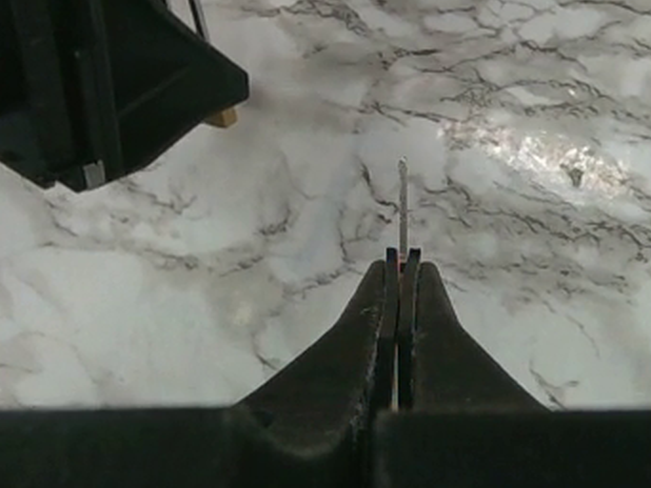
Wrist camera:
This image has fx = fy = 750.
Say the depth of point (501, 46). [centimetres] Format: JSON

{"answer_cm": 30.2}

If you measured straight from point (10, 307) to point (256, 216) with a ruler, what would you get (centimetres)? Format: JSON

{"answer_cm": 15.5}

Report the depth value at point (393, 132). [centimetres] Format: JSON

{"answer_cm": 32.3}

